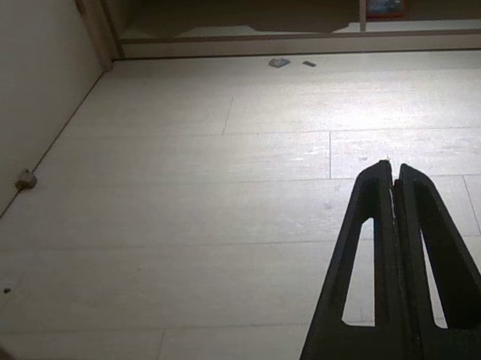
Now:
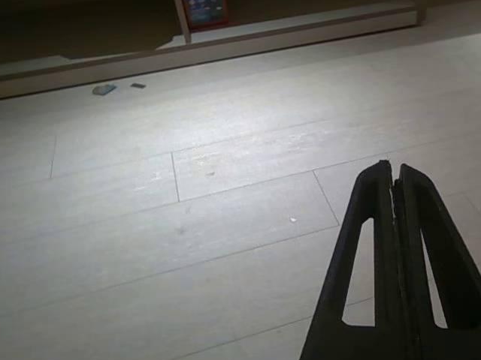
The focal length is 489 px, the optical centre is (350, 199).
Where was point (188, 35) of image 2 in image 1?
[364, 23]
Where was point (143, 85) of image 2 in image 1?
[314, 64]
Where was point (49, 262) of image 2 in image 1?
[211, 209]
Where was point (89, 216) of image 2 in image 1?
[250, 175]
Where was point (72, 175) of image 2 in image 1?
[241, 135]
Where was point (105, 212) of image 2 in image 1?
[264, 175]
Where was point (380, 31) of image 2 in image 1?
out of view
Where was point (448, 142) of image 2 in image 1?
out of view
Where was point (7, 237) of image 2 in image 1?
[182, 179]
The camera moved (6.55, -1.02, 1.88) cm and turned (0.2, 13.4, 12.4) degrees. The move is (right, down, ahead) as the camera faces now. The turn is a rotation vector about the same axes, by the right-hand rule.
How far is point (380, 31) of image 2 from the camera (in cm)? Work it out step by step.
In image 1: out of view, so can't triangulate
Depth by eye ≈ 174.9 cm
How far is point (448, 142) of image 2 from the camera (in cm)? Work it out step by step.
In image 1: out of view, so can't triangulate
Depth by eye ≈ 126.4 cm
